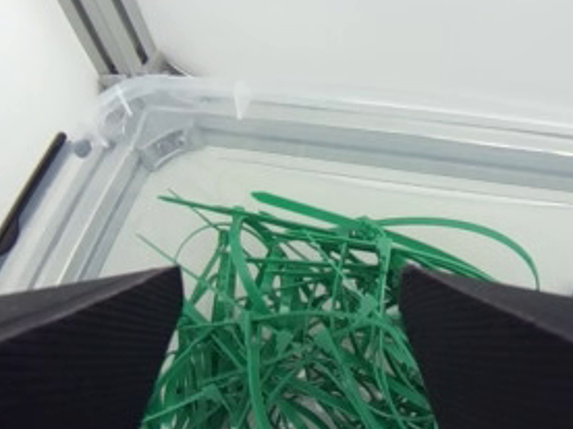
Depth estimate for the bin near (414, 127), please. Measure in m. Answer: approximately 0.341 m
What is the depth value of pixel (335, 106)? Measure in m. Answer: approximately 0.364 m
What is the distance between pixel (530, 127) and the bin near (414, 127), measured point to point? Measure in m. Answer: approximately 0.092 m
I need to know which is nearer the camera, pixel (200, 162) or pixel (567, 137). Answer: pixel (567, 137)
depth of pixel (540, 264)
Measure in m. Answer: approximately 0.301 m
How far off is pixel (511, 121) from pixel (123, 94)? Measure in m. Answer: approximately 0.310 m
